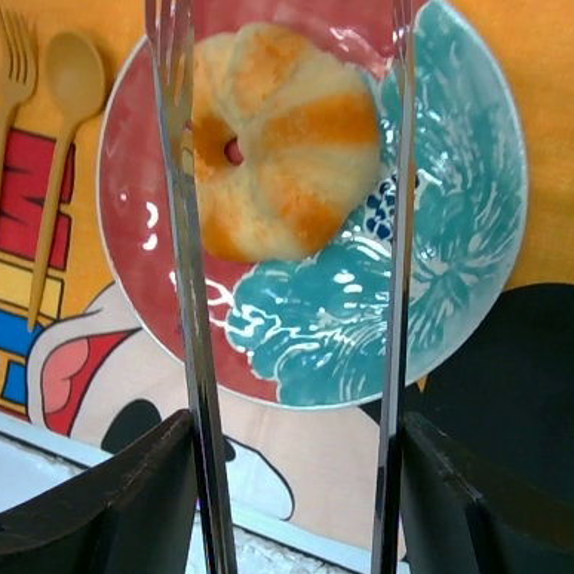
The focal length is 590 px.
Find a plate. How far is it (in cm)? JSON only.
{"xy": [298, 328], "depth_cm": 31.5}
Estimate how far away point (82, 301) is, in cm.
35.7
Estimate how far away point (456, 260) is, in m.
0.283
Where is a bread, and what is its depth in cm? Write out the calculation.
Position in the image: (287, 132)
Edge pixels: (280, 27), (293, 259)
Size in the image = √((293 - 280)² + (259 - 27)²) = 232 px
Real size ≈ 10.3 cm
Distance from the camera = focal length × real size / size in the image = 590 × 10.3 / 232 = 26.2 cm
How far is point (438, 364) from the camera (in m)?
0.285
